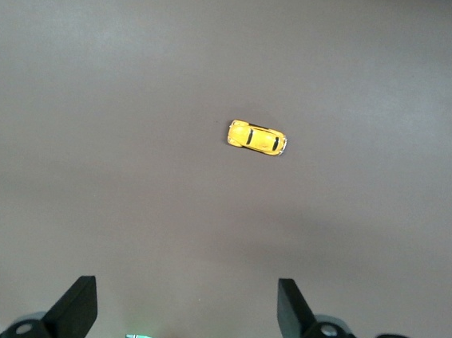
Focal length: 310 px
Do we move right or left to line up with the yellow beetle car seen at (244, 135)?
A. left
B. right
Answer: B
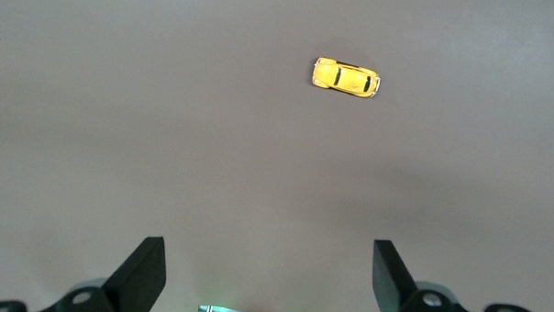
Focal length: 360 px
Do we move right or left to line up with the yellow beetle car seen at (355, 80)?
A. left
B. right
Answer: B
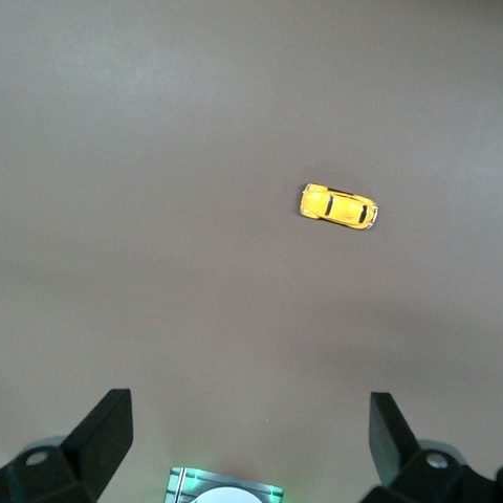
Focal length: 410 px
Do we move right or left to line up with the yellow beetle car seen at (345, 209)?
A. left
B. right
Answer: B
